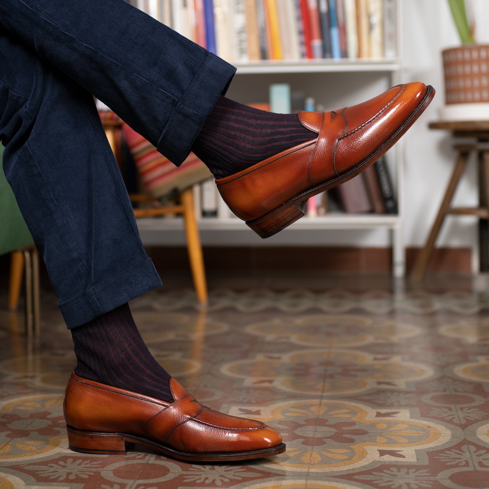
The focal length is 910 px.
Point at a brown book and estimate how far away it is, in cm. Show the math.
Location: (374, 189)
Edges: (368, 167), (380, 213)
Apparent span = sqrt((380 - 368)^2 + (213 - 167)^2) = 48 px
Real span: about 13.1 cm
Depth = focal length * real span / apparent span = 910 * 13.1 / 48 = 248.4 cm
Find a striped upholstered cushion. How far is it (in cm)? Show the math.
Location: (162, 167)
Edges: (124, 136), (197, 182)
Apparent span = sqrt((197 - 124)^2 + (182 - 136)^2) = 86 px
Real span: about 20.9 cm
Depth = focal length * real span / apparent span = 910 * 20.9 / 86 = 221.2 cm
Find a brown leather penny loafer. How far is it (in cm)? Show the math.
Location: (161, 426)
Edges: (63, 408), (284, 445)
Apparent span = sqrt((284 - 63)^2 + (445 - 408)^2) = 224 px
Real span: about 31.6 cm
Depth = focal length * real span / apparent span = 910 * 31.6 / 224 = 128.4 cm
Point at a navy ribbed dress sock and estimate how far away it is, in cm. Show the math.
Location: (245, 136)
Edges: (192, 145), (315, 132)
Apparent span = sqrt((315 - 192)^2 + (145 - 132)^2) = 124 px
Real span: about 17.7 cm
Depth = focal length * real span / apparent span = 910 * 17.7 / 124 = 129.9 cm
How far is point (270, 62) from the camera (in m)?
2.397
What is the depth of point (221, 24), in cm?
240.8
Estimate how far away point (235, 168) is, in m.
1.321
